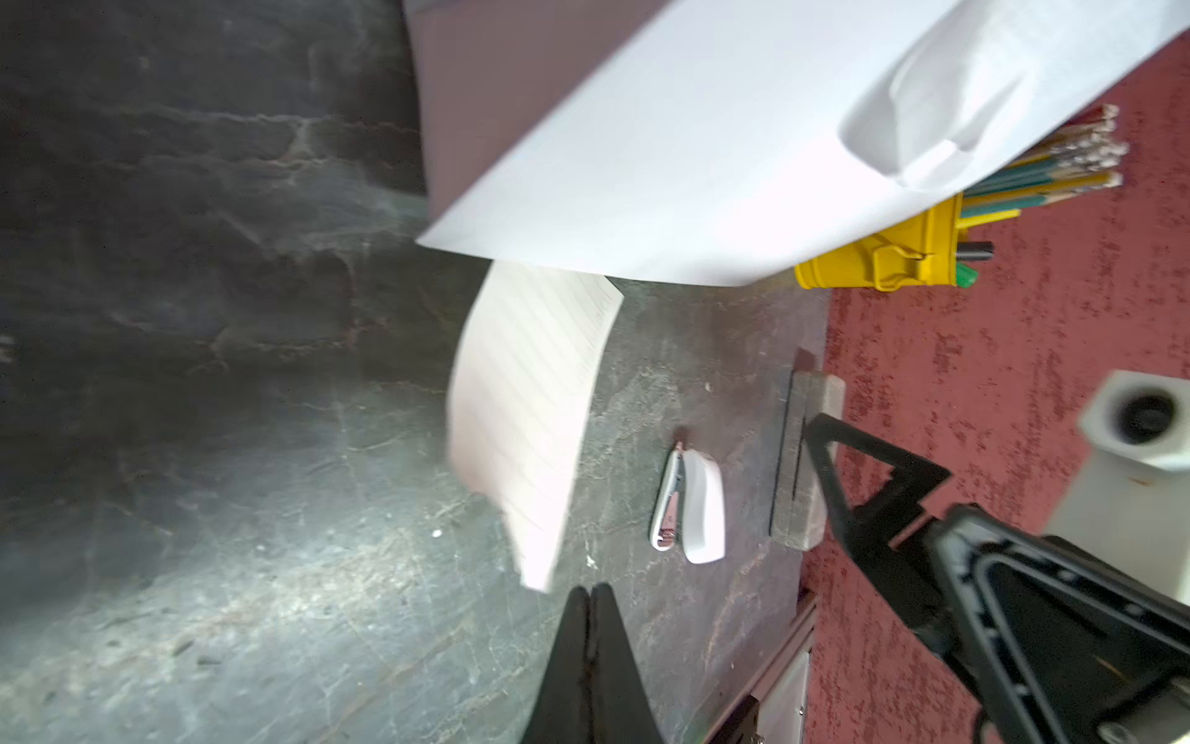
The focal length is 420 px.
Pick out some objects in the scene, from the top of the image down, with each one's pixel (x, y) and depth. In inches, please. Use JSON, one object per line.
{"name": "yellow pencil holder", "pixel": [920, 250], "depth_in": 12.7}
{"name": "white stapler", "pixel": [691, 478], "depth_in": 10.0}

